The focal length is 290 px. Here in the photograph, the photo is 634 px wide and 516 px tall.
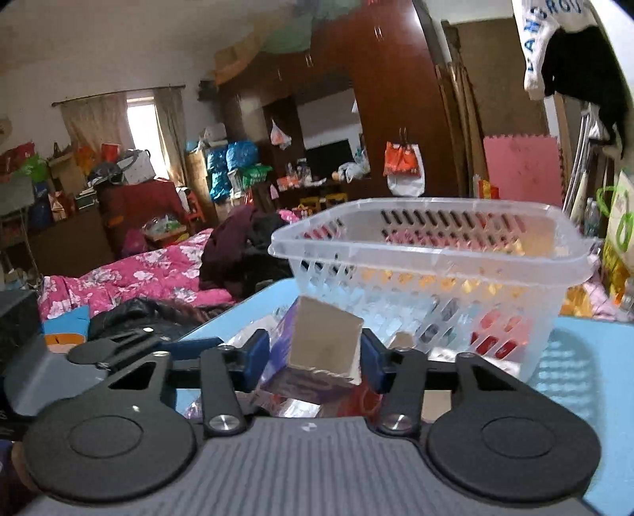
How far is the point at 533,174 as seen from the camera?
6.314 feet

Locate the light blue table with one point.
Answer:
(587, 357)

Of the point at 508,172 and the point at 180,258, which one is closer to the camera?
the point at 180,258

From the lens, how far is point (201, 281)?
134.4 cm

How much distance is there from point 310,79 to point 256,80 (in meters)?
0.777

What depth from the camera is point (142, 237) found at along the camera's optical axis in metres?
2.553

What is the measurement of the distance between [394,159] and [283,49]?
1684mm

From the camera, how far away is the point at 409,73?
1920 millimetres

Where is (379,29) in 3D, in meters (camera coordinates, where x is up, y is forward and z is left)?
(1.983, 1.862, -0.554)

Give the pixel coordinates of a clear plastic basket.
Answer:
[436, 254]

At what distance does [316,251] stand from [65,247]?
3.028m

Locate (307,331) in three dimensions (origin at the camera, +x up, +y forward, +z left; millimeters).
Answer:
(-29, 126, 3)

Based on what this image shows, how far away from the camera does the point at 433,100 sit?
1.911 metres

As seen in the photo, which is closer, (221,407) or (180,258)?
(221,407)

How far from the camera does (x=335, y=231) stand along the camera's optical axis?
0.377m

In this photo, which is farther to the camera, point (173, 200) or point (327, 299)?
point (173, 200)

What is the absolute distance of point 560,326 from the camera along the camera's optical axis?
24.5 cm

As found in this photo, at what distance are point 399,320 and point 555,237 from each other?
182mm

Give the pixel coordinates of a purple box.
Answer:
(317,353)

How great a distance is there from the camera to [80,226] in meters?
2.213
